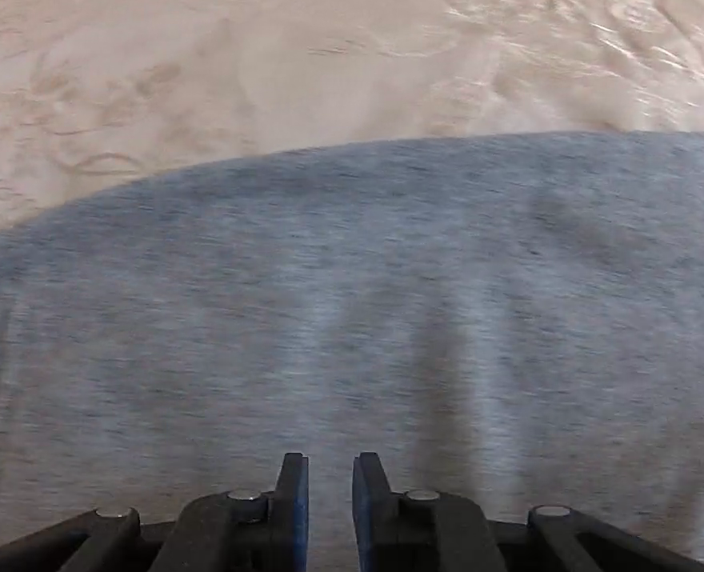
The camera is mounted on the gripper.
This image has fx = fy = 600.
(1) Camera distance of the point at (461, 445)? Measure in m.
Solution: around 0.197m
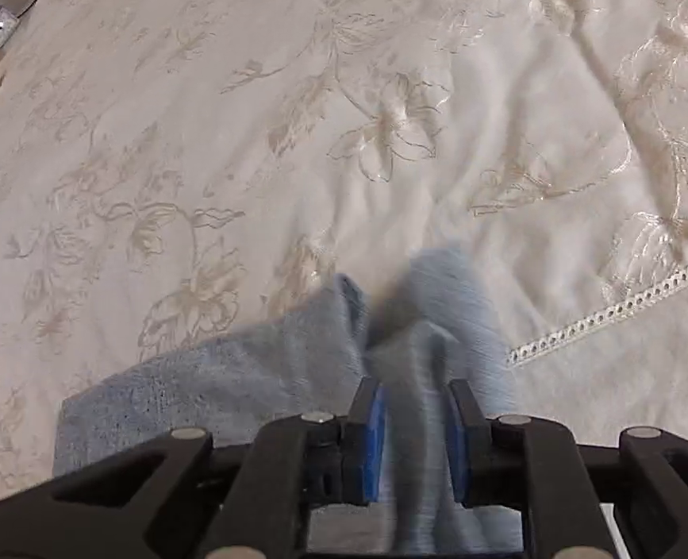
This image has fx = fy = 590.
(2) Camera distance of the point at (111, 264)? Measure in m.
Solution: around 0.431m
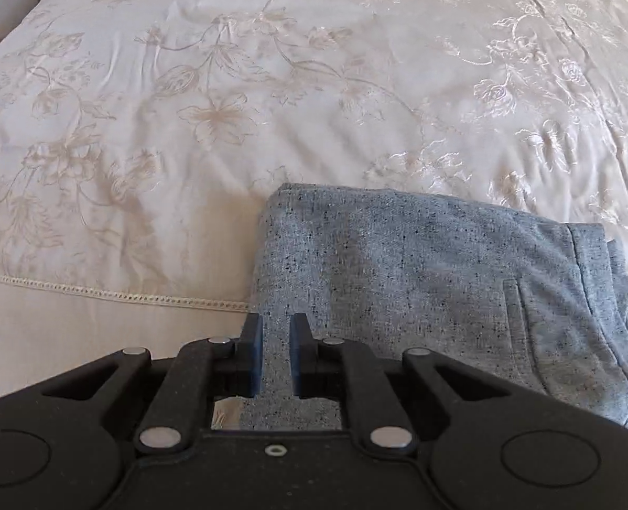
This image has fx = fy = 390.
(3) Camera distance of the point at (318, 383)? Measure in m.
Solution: around 0.103m
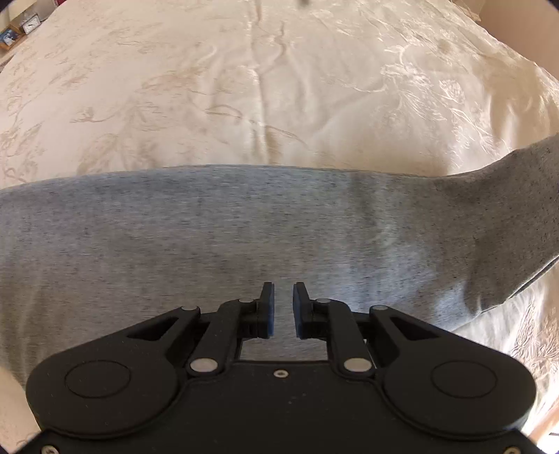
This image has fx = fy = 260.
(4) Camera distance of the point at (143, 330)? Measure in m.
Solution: around 0.074m
